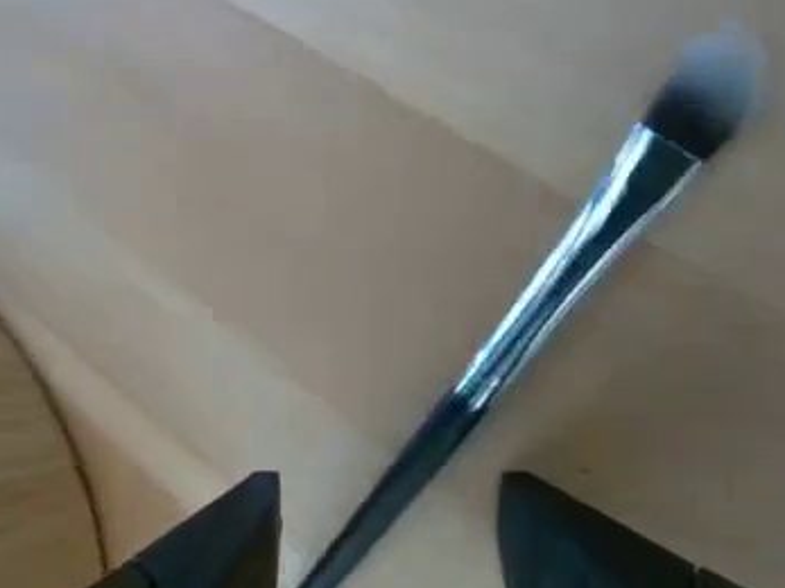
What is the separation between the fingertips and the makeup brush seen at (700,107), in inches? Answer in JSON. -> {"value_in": 2.5}
